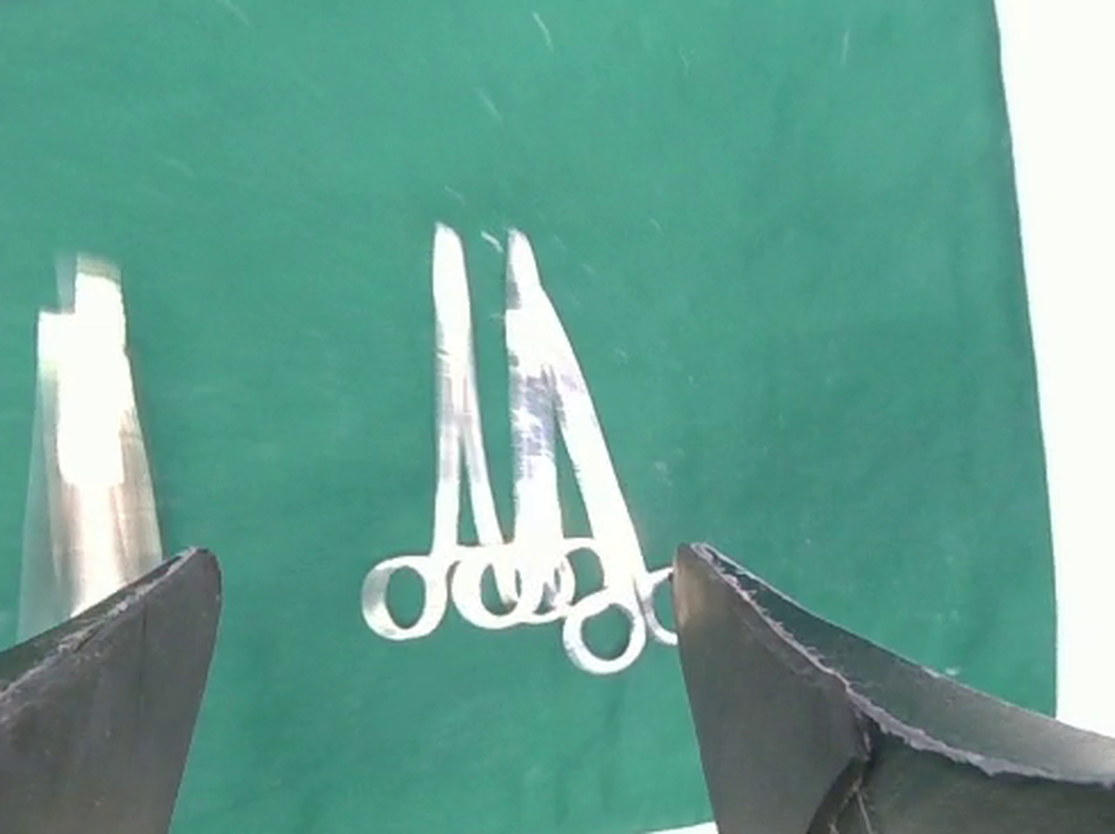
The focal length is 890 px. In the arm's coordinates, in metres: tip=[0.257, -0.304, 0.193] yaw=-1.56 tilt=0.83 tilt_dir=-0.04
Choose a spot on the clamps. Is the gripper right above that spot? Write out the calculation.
Clamps: pixel (536, 486)
Spot straight below the gripper: (442, 478)
Gap right in the image ≈ 0.034 m
Gap up in the image ≈ -0.003 m
Image right, in the arm's axes = (cos(yaw), sin(yaw)) = (cos(-1.56), sin(-1.56)) = (0.011, -1.000)
Image up, in the arm's axes = (-sin(yaw), cos(yaw)) = (1.000, 0.011)
Move = gap right * image right + gap up * image up = 0.034 * (0.011, -1.000) + (-0.003) * (1.000, 0.011) = (-0.003, -0.034) m
New position = tip + move = (0.257, -0.304) + (-0.003, -0.034) = (0.254, -0.338) m
Length of the move = sqrt((-0.003)^2 + (-0.034)^2) = 0.034 m
Lined up (within 0.02 m)? 0.034 >= 0.02, so no
